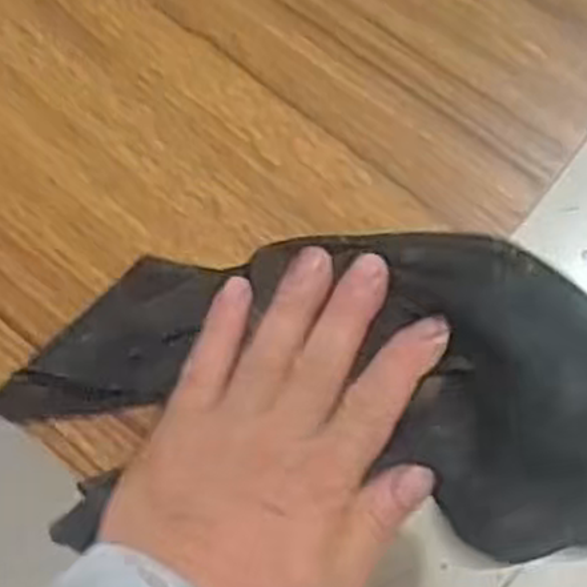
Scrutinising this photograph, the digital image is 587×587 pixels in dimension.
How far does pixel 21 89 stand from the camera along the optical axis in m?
0.457

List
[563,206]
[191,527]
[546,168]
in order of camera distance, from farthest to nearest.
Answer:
[563,206], [546,168], [191,527]

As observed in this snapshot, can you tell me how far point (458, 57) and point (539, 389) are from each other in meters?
0.148

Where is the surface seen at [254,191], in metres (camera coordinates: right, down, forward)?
(-0.017, -0.044, 0.441)

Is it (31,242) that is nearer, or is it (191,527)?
(191,527)

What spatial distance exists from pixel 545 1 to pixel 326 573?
258mm

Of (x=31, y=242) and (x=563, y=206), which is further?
(x=563, y=206)

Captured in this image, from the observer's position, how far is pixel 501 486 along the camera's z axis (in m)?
0.426

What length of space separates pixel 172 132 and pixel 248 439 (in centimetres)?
14.0

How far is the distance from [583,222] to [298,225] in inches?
34.61

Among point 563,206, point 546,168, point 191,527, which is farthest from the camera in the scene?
point 563,206

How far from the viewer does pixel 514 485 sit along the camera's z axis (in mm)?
426

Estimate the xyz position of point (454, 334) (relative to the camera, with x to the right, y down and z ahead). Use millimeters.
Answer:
(65, 17, 413)

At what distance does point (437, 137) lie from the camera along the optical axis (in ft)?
1.441

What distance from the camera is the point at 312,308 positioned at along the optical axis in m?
0.418

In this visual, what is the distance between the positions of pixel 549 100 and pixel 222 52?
14.4cm

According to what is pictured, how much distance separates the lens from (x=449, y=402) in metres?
0.417

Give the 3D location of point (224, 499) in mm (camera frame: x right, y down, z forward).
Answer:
(-27, 79, 396)

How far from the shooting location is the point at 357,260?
1.387ft

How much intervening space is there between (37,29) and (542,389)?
271 mm

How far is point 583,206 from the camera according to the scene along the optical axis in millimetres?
1241

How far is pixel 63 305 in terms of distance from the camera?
44.4 centimetres

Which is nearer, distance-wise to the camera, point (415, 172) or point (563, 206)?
point (415, 172)
